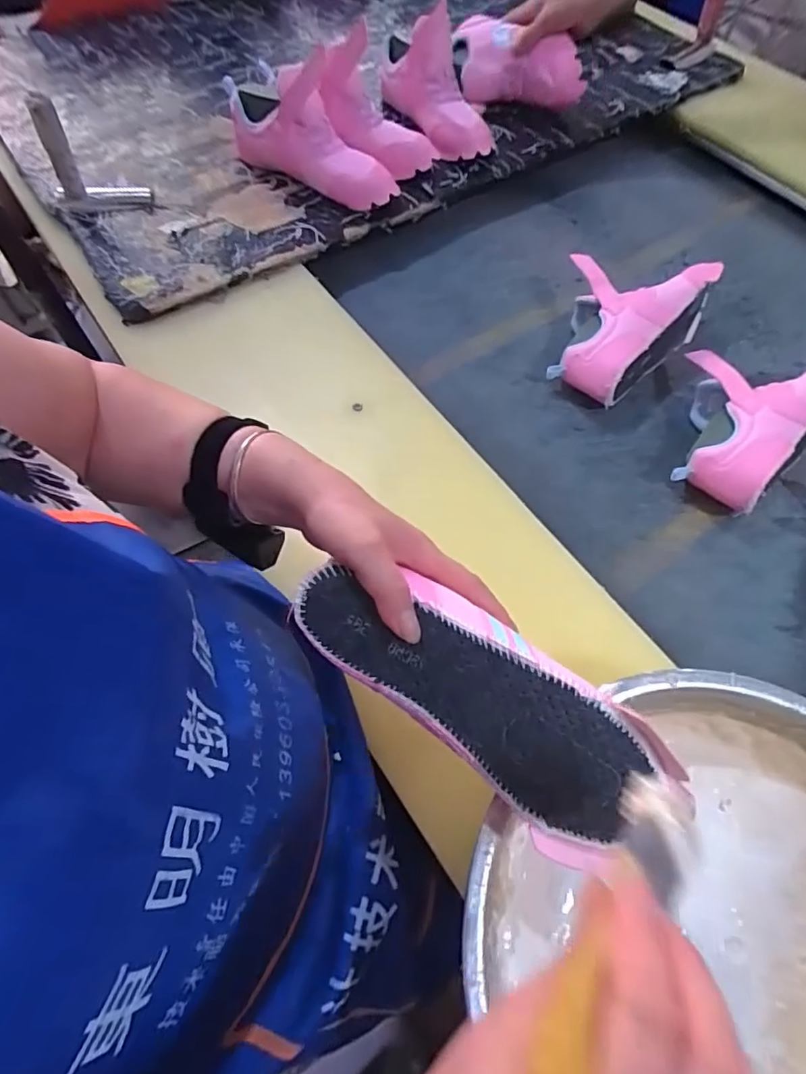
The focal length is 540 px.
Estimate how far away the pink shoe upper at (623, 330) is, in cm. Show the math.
Edges: (547, 377), (722, 265)
Actual size parallel to the image plane ≈ 27.8 cm
Apparent size = √((722 - 547)² + (377 - 265)²) = 208 px
Distance from the camera = focal length · actual size / apparent size = 540 · 27.8 / 208 = 72.2 cm
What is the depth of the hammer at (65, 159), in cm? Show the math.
Edges: (25, 97), (151, 209)
Actual size parallel to the image plane ≈ 22.9 cm
Apparent size = √((151 - 25)² + (209 - 97)²) = 169 px
Distance from the camera = focal length · actual size / apparent size = 540 · 22.9 / 169 = 73.2 cm
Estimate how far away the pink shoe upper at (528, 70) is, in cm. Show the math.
Edges: (454, 48), (577, 56)
Actual size parallel to the image plane ≈ 21.2 cm
Apparent size = √((577 - 454)² + (56 - 48)²) = 123 px
Distance from the camera = focal length · actual size / apparent size = 540 · 21.2 / 123 = 93.1 cm
